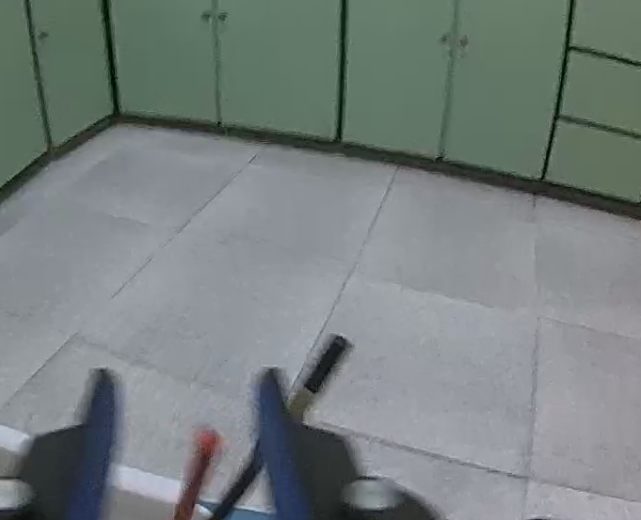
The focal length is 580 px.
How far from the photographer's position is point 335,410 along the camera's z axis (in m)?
1.08

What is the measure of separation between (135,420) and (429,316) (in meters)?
0.70

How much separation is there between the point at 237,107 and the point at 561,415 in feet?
4.99

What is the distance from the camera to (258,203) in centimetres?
171.2

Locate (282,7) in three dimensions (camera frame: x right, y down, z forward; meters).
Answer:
(-0.096, -0.837, 1.788)

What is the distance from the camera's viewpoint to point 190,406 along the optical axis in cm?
105.0

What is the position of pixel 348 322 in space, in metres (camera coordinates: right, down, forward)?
(0.065, 0.138, 1.291)

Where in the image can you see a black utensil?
(329,362)

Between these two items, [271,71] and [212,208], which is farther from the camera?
[271,71]

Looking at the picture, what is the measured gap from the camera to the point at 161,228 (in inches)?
61.26

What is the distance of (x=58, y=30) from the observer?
171.5cm

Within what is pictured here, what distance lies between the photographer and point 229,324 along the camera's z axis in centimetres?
125.5

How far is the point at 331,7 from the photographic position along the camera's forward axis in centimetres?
174.8

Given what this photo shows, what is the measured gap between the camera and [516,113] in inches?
69.00

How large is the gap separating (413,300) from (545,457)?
51.1cm

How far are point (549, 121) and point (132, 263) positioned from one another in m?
1.35

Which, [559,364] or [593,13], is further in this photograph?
[593,13]

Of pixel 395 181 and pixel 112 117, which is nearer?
pixel 395 181
